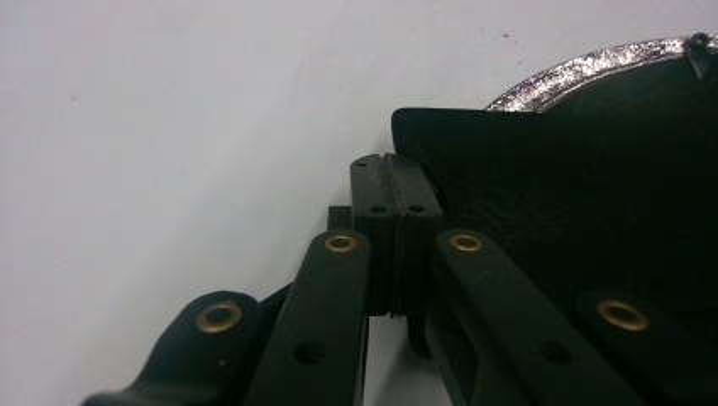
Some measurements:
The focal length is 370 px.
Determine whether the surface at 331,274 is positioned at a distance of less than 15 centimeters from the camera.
Yes

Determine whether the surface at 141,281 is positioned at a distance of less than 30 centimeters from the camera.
Yes

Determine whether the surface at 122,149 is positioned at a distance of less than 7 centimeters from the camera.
No

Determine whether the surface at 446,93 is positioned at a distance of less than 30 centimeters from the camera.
Yes

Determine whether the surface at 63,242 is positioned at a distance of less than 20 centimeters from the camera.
Yes

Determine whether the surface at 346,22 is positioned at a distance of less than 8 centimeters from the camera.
No

